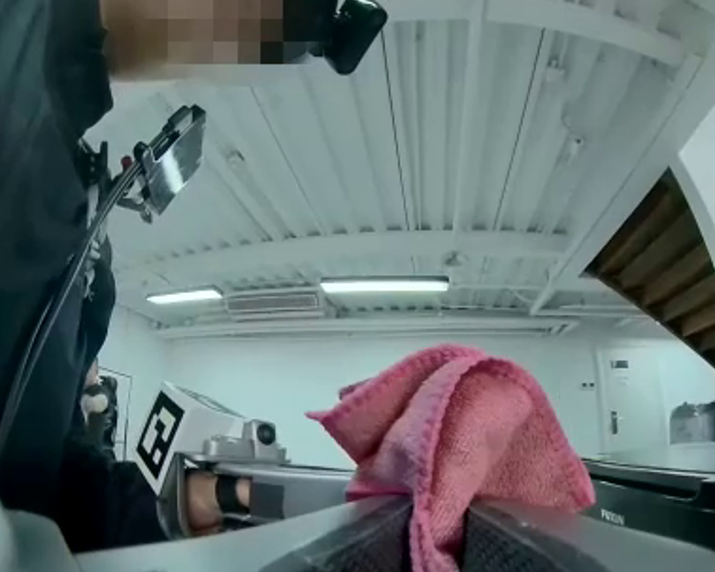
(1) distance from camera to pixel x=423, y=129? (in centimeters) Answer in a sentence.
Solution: The camera is separated from pixel x=423, y=129 by 167.5 cm.
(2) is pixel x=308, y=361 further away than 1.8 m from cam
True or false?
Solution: true
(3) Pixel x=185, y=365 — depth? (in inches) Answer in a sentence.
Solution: The range from the camera to pixel x=185, y=365 is 175.8 in.
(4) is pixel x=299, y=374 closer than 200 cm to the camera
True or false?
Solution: false
